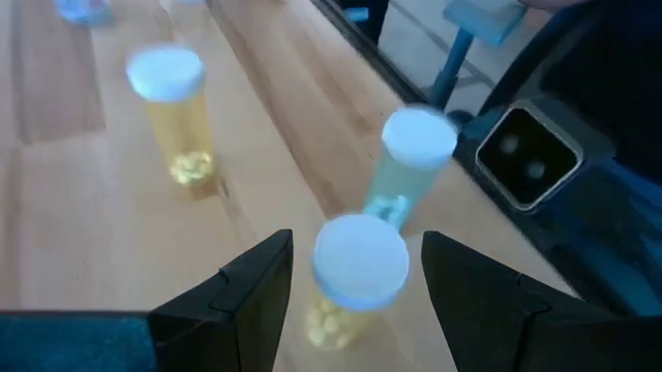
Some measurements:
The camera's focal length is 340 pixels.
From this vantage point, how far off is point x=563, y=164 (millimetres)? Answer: That's 151 millimetres.
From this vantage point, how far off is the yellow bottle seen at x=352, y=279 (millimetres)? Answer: That's 86 millimetres.
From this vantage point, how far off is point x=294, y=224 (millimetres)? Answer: That's 165 millimetres.
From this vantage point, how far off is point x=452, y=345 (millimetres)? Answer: That's 88 millimetres.
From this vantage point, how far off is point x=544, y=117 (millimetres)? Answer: That's 154 millimetres.
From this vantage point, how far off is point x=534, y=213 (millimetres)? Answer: That's 170 millimetres.
